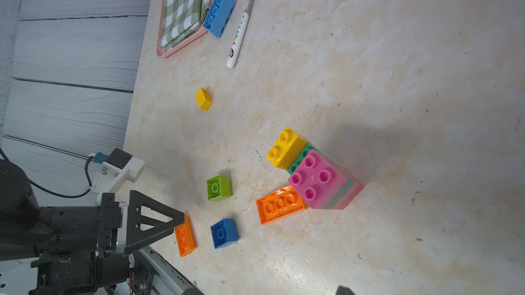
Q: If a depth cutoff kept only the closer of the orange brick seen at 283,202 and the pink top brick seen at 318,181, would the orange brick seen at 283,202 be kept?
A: no
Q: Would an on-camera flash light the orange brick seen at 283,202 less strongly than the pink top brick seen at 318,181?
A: yes
